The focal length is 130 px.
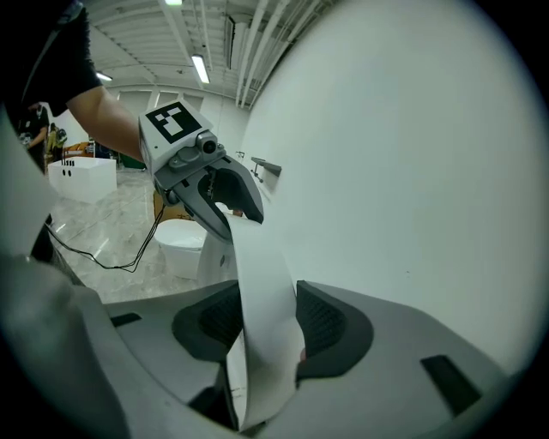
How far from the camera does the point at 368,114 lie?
201mm

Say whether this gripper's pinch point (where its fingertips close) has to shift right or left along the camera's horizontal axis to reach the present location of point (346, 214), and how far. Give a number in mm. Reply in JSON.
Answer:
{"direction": "right", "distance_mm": 157}

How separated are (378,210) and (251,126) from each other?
2792 mm

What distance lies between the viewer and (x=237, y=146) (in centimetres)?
426.6

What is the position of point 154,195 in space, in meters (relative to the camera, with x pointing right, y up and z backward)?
(-1.066, 0.203, -0.916)

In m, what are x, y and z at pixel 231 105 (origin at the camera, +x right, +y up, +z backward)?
(-1.484, 3.944, -3.575)

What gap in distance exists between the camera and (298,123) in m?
0.499

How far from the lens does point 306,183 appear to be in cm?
39.2

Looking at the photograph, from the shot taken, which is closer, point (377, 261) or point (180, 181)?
point (180, 181)

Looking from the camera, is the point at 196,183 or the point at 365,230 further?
the point at 365,230

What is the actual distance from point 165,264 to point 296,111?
1.632 metres

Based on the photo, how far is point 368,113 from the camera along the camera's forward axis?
20.1 cm

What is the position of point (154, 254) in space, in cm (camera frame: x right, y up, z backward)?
(-126.5, -38.1, -107.0)

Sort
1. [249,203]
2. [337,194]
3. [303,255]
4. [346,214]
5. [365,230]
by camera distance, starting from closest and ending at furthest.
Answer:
[249,203]
[365,230]
[346,214]
[337,194]
[303,255]

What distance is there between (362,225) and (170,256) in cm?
122.0

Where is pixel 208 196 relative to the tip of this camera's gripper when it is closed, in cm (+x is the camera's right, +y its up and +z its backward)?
(-7.0, 7.8, -3.5)

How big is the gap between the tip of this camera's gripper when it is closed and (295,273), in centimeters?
29.2

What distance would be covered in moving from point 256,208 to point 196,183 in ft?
0.260

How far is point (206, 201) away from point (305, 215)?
0.952 ft

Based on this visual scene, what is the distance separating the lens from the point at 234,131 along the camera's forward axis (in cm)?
402.0

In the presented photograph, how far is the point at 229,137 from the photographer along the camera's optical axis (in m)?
4.086

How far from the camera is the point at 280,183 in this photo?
576 millimetres

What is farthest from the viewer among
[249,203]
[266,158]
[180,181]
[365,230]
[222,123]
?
[222,123]

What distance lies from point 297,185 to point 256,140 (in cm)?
130.9

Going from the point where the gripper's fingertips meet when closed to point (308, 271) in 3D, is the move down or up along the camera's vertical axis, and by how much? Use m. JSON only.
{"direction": "down", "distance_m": 0.085}

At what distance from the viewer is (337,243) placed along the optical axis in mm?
254

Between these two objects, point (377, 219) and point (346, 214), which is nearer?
point (377, 219)
